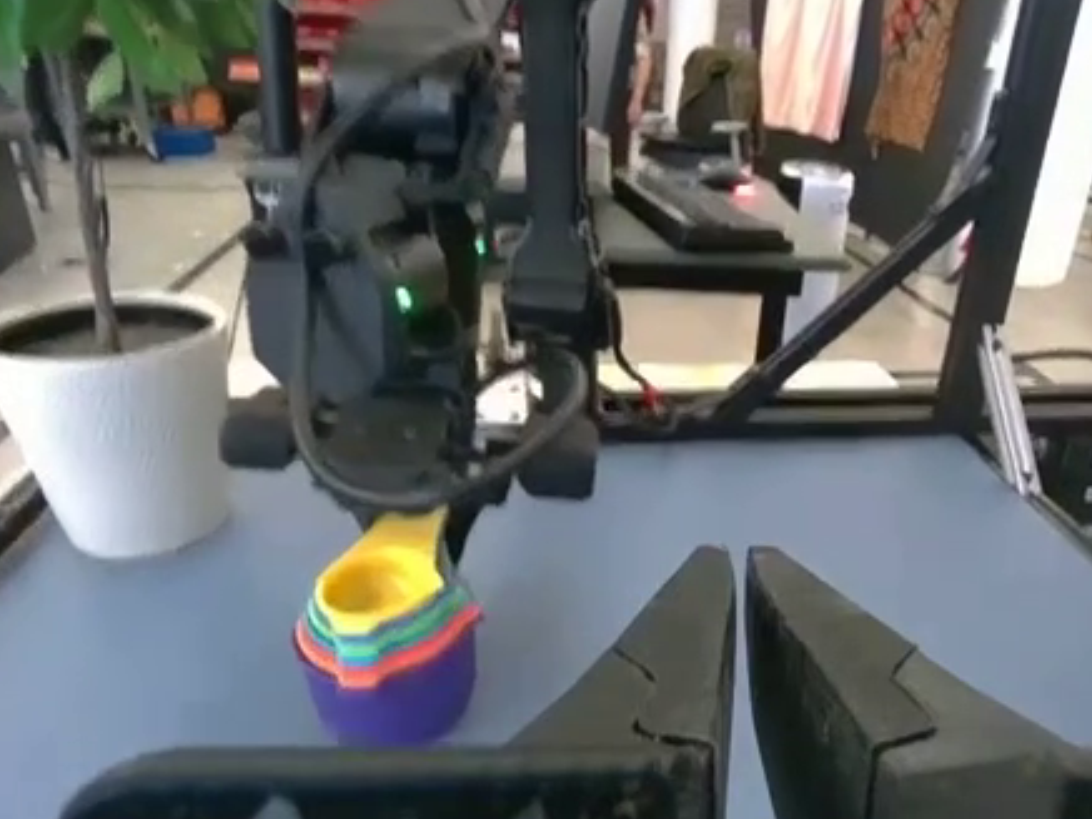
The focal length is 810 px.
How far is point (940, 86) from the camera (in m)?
3.573
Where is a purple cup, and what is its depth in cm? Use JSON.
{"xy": [399, 715], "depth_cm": 37.9}
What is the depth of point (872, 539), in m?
0.582
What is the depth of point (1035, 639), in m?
0.495
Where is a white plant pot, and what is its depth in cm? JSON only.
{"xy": [111, 417], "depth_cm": 44.9}
